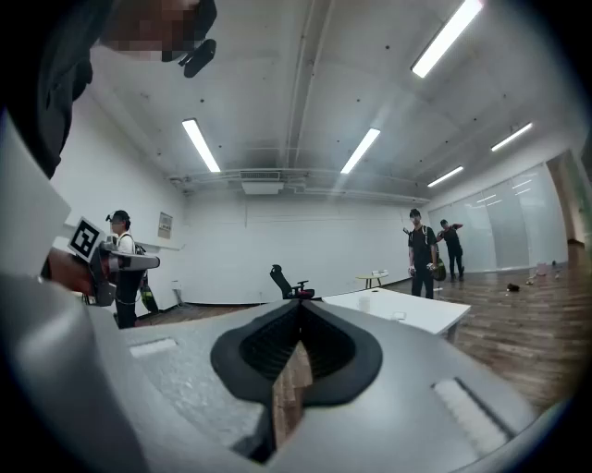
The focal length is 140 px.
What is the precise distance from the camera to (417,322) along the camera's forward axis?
0.465m

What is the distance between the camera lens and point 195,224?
3060mm

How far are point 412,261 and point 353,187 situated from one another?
259.4 cm

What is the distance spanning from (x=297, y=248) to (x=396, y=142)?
11.560 ft

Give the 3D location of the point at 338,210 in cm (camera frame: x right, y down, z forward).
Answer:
(98.6, -71.1, 370.1)

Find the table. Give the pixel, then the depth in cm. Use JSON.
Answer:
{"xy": [411, 313], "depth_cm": 56.7}

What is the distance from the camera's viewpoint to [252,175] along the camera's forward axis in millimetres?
2617

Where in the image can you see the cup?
[364, 303]

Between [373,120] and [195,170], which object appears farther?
[195,170]

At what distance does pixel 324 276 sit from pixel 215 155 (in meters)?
3.619

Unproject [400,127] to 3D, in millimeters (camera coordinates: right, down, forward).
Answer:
(2088, -2326, 2181)

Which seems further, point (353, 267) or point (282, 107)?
point (353, 267)

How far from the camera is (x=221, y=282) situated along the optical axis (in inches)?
116.49

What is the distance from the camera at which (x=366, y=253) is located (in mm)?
3609

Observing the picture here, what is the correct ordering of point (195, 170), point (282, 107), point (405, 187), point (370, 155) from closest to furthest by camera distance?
point (282, 107), point (195, 170), point (370, 155), point (405, 187)

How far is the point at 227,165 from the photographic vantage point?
2.784m

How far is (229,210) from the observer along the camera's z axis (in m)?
3.243

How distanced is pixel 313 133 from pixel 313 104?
0.621m

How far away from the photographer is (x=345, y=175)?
12.280 feet
